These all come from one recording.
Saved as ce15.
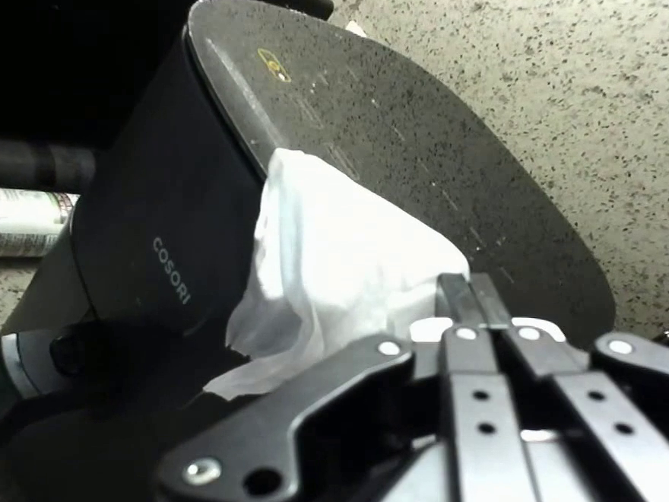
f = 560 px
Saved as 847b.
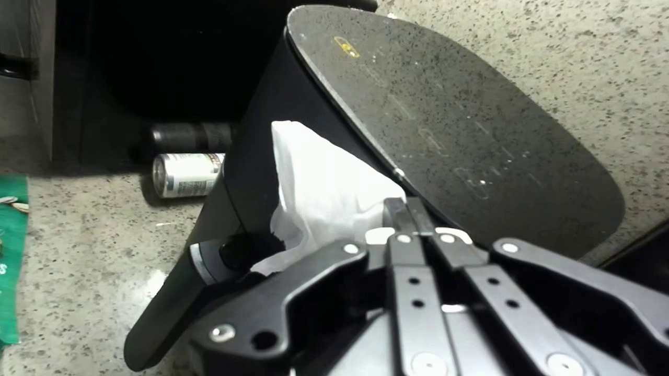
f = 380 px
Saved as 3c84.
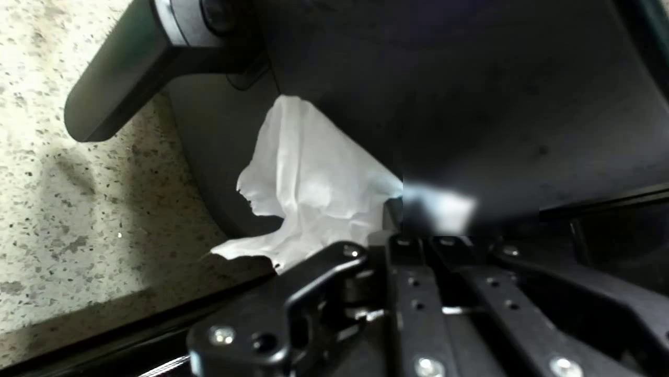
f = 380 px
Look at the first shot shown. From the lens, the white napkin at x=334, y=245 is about 17 centimetres away.
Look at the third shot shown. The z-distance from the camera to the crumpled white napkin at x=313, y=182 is 17 centimetres.
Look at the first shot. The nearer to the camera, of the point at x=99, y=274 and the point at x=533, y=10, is the point at x=99, y=274.
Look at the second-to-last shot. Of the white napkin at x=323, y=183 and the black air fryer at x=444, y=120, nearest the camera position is the white napkin.
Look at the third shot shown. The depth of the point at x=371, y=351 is 8 centimetres.
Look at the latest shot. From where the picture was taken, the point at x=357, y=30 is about 14 centimetres away.
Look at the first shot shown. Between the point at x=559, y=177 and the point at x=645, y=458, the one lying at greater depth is the point at x=559, y=177.
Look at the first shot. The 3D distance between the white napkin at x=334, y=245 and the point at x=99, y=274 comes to 17 centimetres.
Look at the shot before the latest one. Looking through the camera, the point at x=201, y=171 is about 47 centimetres away.
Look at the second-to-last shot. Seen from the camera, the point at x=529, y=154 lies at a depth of 28 centimetres.
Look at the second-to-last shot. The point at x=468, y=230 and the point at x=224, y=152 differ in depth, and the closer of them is the point at x=468, y=230.
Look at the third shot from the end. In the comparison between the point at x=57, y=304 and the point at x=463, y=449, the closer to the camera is the point at x=463, y=449.
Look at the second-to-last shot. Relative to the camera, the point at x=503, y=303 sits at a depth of 9 centimetres.
